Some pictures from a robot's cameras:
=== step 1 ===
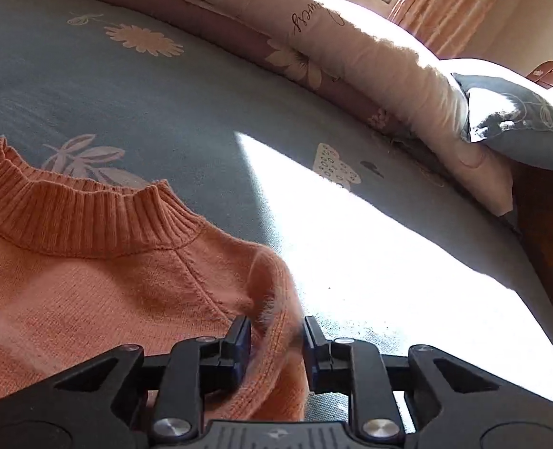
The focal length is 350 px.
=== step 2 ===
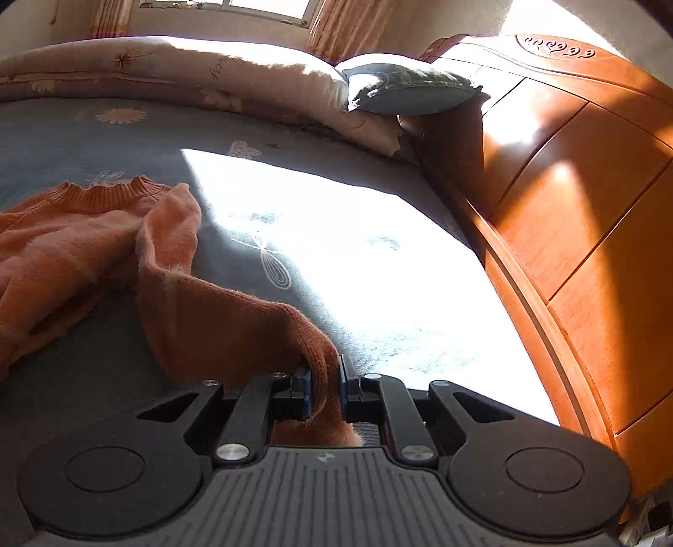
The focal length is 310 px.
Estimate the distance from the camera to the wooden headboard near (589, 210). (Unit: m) 0.37
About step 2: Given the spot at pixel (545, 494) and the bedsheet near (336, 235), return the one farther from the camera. bedsheet near (336, 235)
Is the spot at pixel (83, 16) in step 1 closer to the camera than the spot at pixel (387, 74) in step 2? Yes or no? Yes.
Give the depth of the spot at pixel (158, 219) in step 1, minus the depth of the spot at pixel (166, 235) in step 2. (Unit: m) -0.06
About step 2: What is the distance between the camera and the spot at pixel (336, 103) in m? 0.78
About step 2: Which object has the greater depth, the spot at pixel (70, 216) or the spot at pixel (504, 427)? spot at pixel (70, 216)
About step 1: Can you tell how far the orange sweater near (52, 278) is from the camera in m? 0.15
